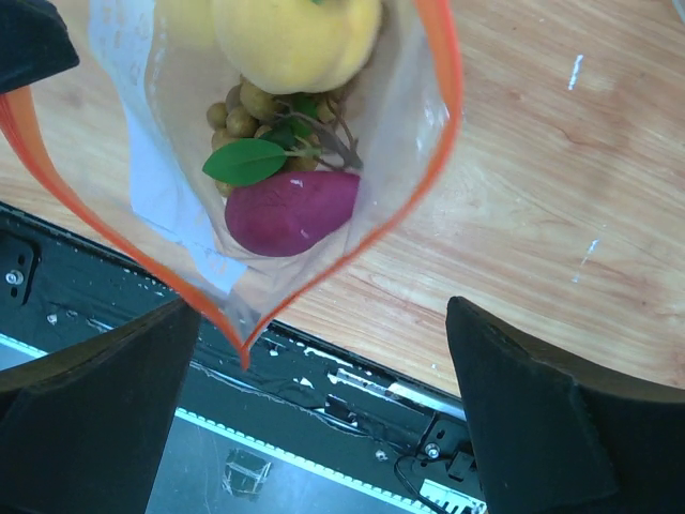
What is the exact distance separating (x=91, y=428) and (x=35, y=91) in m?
0.385

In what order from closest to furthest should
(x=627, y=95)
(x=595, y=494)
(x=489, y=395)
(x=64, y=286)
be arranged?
(x=595, y=494) → (x=489, y=395) → (x=627, y=95) → (x=64, y=286)

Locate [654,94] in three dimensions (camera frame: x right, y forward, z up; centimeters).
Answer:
(24.7, 32.3, 12.5)

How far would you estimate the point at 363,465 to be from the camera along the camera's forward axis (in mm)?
417

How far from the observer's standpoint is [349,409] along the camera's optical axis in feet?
1.333

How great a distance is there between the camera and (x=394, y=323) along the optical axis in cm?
38.3

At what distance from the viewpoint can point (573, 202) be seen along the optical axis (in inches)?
13.64

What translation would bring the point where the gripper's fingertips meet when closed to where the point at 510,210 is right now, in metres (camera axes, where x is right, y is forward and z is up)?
(0.151, 0.202, 0.057)

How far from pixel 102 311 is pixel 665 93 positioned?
1.713ft

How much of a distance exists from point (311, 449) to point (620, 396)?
1.313ft

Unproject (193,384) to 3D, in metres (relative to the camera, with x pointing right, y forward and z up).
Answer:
(-0.144, 0.409, -0.129)

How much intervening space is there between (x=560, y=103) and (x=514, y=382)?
31.0 centimetres

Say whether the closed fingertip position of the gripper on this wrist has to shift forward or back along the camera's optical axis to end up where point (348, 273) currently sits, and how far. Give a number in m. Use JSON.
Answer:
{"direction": "forward", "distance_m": 0.226}

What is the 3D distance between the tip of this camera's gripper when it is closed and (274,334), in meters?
0.258

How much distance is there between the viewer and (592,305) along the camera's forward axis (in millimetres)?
366

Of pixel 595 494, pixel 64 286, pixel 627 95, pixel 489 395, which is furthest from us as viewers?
pixel 64 286

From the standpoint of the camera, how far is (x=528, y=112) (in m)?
0.332

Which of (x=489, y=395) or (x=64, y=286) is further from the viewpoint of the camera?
(x=64, y=286)

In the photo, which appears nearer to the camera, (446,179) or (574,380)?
(574,380)

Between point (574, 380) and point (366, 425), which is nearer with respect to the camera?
point (574, 380)

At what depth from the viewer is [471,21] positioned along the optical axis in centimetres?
32.0

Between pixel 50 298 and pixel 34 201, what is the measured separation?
0.305ft

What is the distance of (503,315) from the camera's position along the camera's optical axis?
1.226 feet

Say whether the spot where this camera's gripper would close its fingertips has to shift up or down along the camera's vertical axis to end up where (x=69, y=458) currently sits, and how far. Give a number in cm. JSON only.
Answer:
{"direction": "down", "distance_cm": 2.0}

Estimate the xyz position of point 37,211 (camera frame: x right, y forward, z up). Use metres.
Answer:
(-0.280, 0.382, 0.040)

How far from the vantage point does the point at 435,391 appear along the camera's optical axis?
39.9cm

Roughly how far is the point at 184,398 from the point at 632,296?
429 mm
